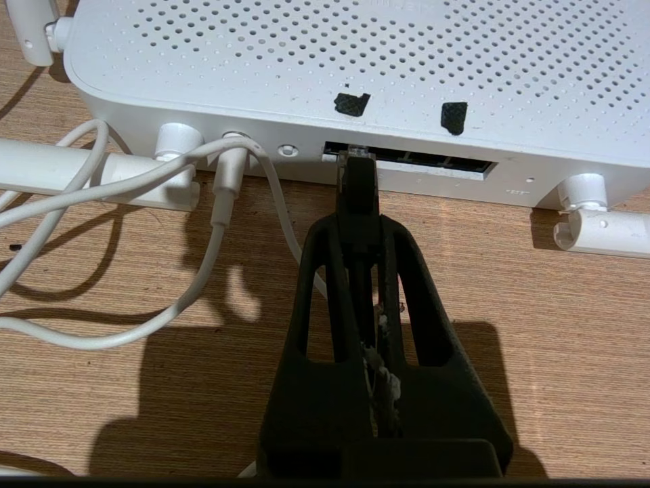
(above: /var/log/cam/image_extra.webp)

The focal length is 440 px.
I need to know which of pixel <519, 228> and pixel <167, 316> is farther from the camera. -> pixel <519, 228>
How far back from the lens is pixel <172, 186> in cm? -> 12.4
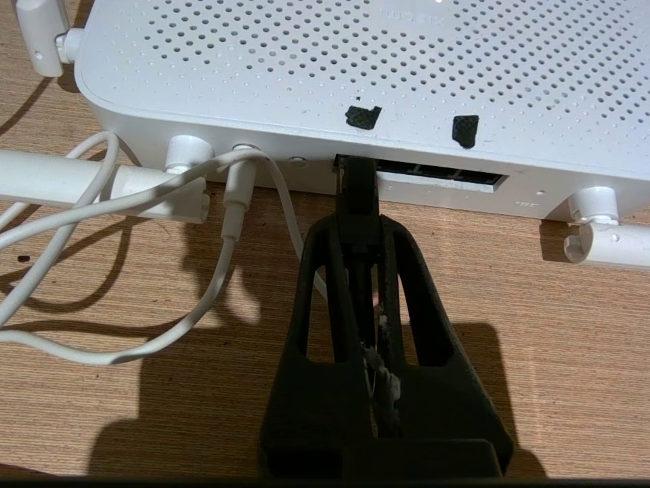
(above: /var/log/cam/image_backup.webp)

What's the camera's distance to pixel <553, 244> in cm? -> 16.1
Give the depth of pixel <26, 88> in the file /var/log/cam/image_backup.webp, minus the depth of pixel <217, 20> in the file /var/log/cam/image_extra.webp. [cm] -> 2.7
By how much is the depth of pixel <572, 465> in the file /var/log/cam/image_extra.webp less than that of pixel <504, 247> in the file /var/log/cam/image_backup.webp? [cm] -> 2.6
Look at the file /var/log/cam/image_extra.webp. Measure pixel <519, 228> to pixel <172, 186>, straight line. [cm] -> 12.2
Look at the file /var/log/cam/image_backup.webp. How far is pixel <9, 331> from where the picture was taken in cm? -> 11.6
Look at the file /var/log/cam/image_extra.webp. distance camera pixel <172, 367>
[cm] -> 12.9
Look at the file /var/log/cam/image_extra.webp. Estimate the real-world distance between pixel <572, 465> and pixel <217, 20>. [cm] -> 17.4
